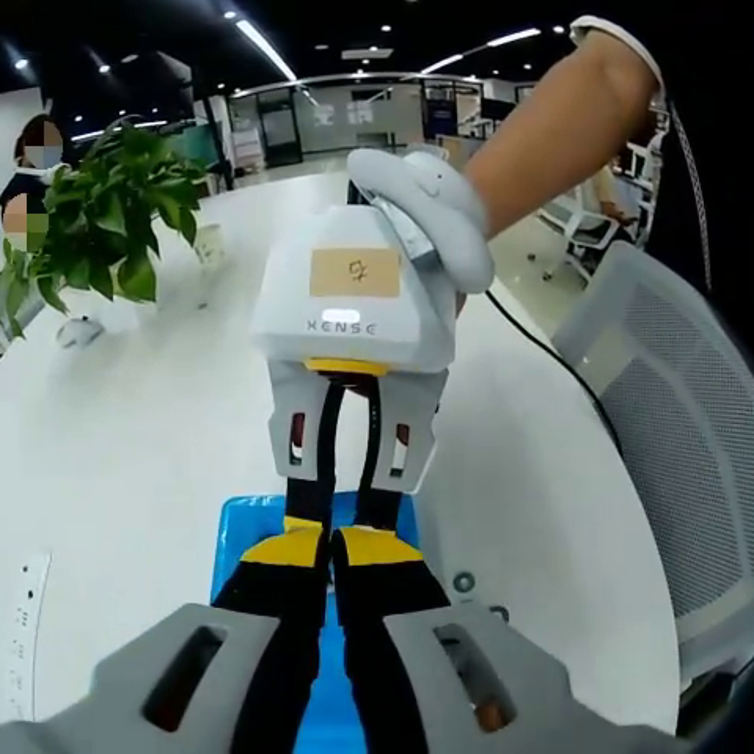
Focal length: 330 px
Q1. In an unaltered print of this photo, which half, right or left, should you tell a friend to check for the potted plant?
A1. Left.

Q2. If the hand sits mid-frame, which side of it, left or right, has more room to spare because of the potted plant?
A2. Right.

